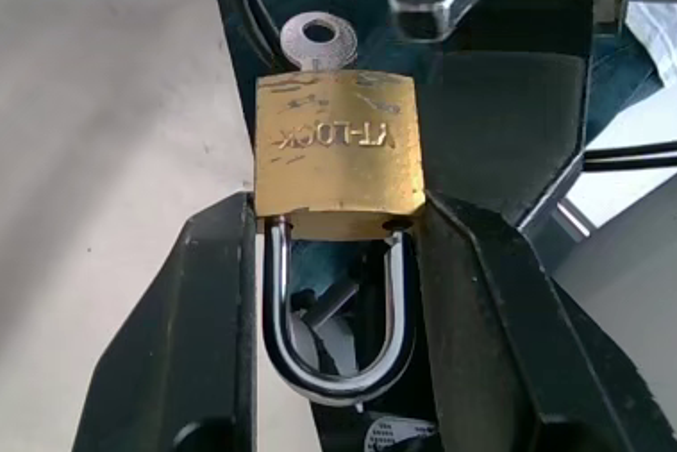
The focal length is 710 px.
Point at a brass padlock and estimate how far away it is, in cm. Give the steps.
Position in the image: (336, 133)
Edge pixels: (340, 70), (340, 240)
Apparent size = 240 − 70 = 170 px
Physical size ≈ 2.4 cm
Distance from the camera = focal length × physical size / apparent size = 710 × 2.4 / 170 = 10.0 cm
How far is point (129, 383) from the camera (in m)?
0.06
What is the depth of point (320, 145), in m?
0.10
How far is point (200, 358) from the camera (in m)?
0.07
